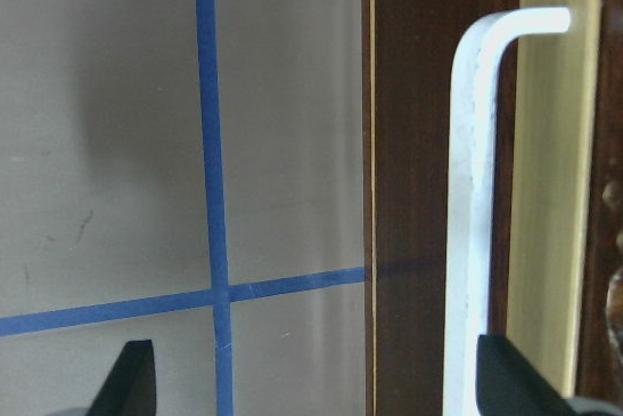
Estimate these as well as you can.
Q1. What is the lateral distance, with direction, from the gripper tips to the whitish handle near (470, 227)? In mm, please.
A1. 48 mm right

